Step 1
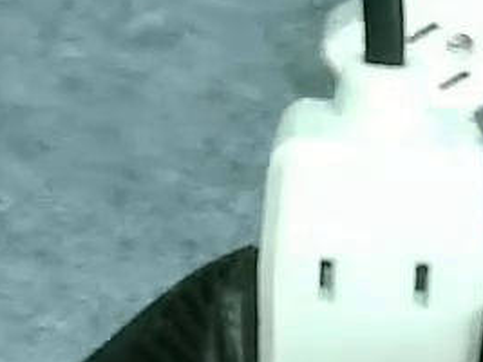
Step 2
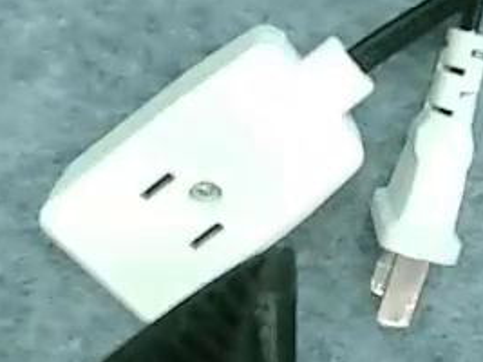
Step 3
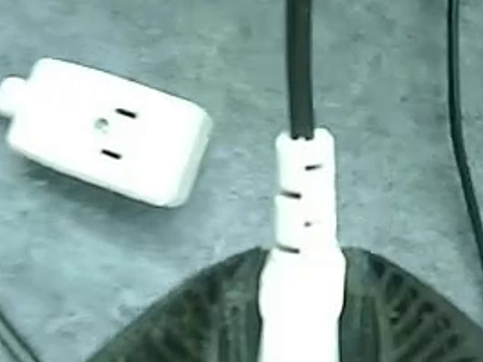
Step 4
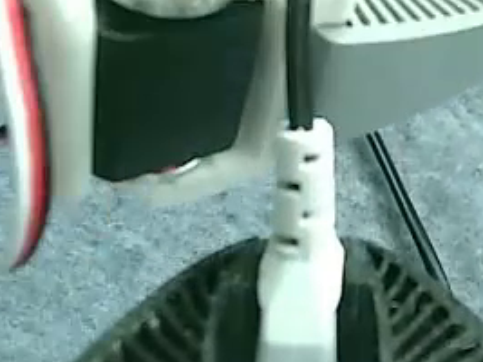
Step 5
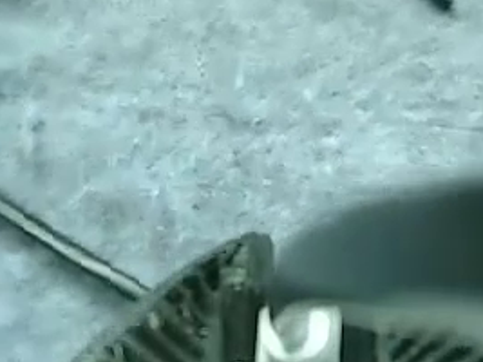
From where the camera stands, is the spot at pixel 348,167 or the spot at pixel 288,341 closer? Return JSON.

{"value": "spot at pixel 288,341"}

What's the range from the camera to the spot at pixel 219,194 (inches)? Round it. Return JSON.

{"value_in": 9}

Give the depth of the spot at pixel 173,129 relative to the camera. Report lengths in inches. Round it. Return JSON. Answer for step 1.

{"value_in": 8}

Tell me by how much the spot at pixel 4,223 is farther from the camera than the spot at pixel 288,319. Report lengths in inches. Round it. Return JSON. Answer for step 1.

{"value_in": 4}

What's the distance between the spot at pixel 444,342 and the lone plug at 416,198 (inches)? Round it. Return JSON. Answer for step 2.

{"value_in": 2}

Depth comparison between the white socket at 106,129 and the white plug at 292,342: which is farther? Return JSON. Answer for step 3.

{"value": "white socket"}

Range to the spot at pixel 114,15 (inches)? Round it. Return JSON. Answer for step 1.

{"value_in": 7}

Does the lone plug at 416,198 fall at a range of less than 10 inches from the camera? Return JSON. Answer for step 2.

{"value": true}

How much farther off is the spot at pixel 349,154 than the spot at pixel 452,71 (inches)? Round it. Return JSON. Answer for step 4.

{"value_in": 6}

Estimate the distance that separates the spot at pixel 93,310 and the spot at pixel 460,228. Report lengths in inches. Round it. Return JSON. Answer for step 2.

{"value_in": 3}

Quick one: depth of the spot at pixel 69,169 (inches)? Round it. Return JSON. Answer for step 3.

{"value_in": 9}

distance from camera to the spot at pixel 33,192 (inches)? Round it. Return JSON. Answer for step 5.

{"value_in": 9}

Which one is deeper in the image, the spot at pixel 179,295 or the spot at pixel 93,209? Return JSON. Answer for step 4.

{"value": "spot at pixel 93,209"}

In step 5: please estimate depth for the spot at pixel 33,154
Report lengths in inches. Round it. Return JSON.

{"value_in": 9}

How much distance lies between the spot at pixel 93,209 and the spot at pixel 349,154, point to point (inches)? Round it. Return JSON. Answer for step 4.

{"value_in": 3}

